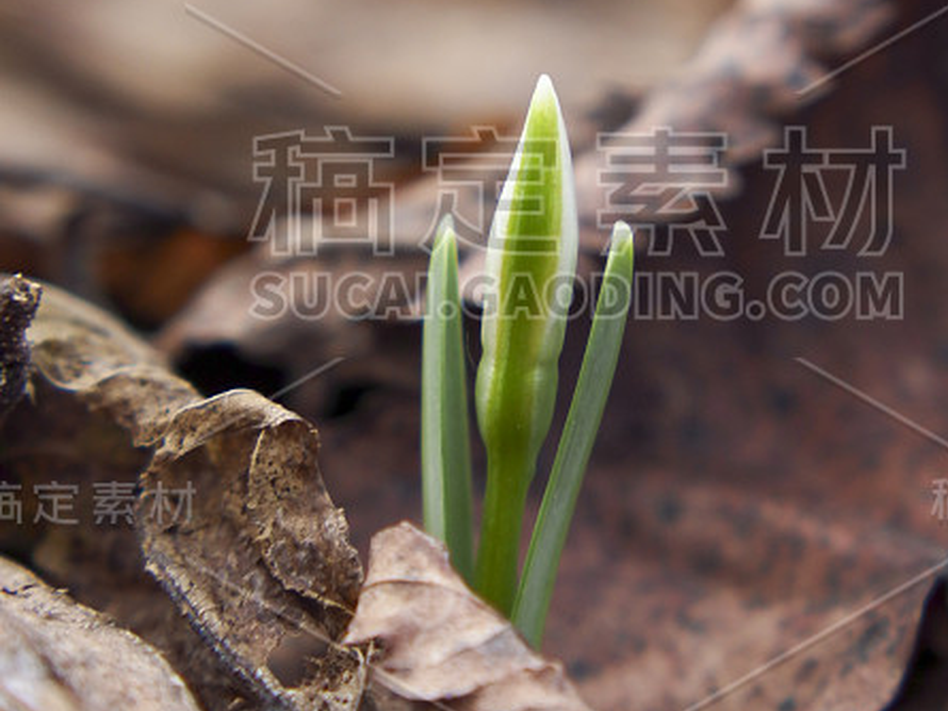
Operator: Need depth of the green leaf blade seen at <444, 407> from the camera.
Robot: 6.9 in
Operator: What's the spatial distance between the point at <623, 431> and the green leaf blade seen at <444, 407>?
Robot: 1.4 in
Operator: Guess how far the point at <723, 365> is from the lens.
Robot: 8.3 in
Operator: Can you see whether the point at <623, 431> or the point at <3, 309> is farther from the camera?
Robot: the point at <623, 431>
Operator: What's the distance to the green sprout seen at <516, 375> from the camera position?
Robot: 6.9 in
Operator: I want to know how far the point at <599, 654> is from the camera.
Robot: 7.6 in
